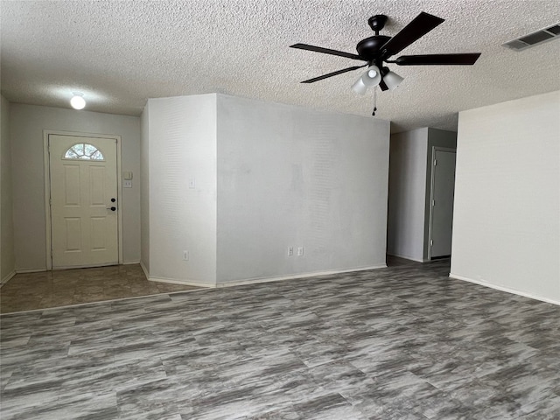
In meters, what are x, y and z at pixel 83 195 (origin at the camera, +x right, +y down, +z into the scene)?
(-3.16, -0.23, 5.29)

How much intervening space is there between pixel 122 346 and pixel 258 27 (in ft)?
9.03

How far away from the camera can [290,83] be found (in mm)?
3766

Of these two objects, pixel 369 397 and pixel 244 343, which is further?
pixel 244 343

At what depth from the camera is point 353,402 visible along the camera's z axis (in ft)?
6.67

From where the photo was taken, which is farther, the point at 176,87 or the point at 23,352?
the point at 176,87

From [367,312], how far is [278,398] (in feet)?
5.78

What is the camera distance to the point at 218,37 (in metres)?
2.64

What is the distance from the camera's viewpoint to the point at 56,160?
5086 millimetres

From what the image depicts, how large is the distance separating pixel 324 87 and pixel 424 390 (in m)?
3.18

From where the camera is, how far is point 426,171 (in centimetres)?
615

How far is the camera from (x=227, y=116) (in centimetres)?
433

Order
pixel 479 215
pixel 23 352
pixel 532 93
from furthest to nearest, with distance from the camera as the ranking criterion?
1. pixel 479 215
2. pixel 532 93
3. pixel 23 352

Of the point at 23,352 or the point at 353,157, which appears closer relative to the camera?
the point at 23,352

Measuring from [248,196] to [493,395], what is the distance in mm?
3325

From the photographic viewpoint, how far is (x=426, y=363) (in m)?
2.49

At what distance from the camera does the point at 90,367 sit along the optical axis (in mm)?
2389

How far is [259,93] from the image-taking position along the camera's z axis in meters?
4.18

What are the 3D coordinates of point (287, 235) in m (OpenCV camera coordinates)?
(0.11, 0.38, 4.84)

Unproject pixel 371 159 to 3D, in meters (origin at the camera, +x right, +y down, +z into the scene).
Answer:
(1.55, -0.85, 5.56)

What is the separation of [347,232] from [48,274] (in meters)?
4.62

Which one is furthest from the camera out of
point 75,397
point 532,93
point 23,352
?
point 532,93

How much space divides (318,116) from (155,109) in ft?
7.70
